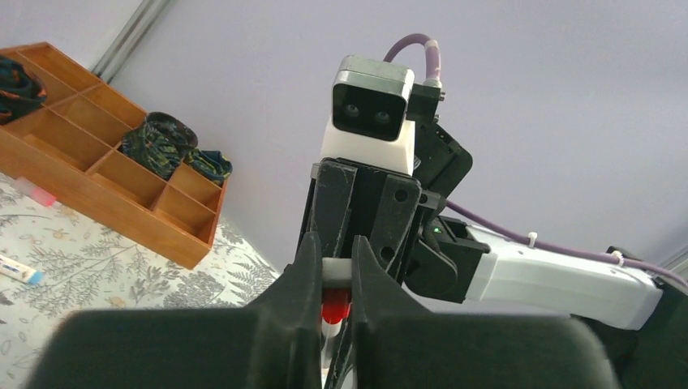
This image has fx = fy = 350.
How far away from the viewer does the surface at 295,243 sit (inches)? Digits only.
29
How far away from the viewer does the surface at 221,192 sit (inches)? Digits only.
24
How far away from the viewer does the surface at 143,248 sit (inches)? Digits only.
18
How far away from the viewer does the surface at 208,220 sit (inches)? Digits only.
22
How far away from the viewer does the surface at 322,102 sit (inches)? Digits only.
27
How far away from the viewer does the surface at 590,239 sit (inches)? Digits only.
25
